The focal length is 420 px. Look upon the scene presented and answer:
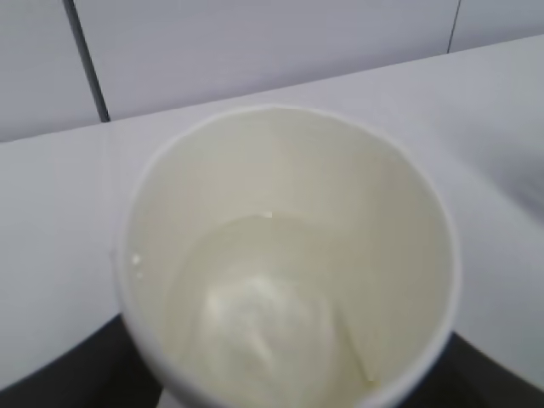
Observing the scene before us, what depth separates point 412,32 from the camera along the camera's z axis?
0.420 m

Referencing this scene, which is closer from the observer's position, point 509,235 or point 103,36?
point 509,235

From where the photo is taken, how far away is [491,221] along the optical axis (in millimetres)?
258

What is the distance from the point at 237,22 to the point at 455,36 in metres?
0.239

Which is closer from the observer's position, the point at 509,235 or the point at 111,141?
the point at 509,235

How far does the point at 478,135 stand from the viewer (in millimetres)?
329

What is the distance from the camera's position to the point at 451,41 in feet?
1.456

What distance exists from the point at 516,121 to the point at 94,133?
343mm

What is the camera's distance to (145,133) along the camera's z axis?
342mm

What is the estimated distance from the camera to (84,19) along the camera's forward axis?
1.008 ft

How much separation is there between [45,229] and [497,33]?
0.476 metres

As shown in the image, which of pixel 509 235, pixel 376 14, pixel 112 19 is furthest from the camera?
pixel 376 14

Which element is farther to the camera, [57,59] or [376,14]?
[376,14]

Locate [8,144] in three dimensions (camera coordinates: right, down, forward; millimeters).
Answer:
(-207, -36, 332)

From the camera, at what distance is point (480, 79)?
398 mm

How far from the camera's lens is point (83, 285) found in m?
0.228

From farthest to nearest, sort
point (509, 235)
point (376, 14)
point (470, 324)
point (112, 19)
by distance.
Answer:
point (376, 14)
point (112, 19)
point (509, 235)
point (470, 324)

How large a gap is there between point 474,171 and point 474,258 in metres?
0.084

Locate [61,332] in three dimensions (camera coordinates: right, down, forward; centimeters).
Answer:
(-10.3, 7.0, 20.6)

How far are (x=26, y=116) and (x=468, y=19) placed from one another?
426 mm

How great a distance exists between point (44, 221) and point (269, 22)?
9.30 inches

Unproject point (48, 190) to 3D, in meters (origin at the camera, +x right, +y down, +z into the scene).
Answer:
(-0.153, 0.000, 0.289)

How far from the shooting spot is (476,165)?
0.986 ft
